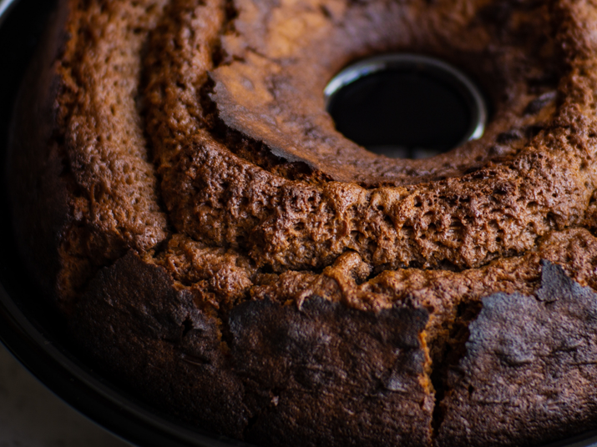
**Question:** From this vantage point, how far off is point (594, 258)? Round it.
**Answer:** 27cm

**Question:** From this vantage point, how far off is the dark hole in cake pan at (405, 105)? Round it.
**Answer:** 31cm

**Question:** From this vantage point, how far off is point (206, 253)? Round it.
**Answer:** 27cm

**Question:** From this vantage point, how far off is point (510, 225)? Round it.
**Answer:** 26cm

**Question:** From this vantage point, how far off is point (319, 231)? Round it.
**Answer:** 26cm

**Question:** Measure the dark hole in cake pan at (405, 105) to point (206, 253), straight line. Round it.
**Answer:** 7cm

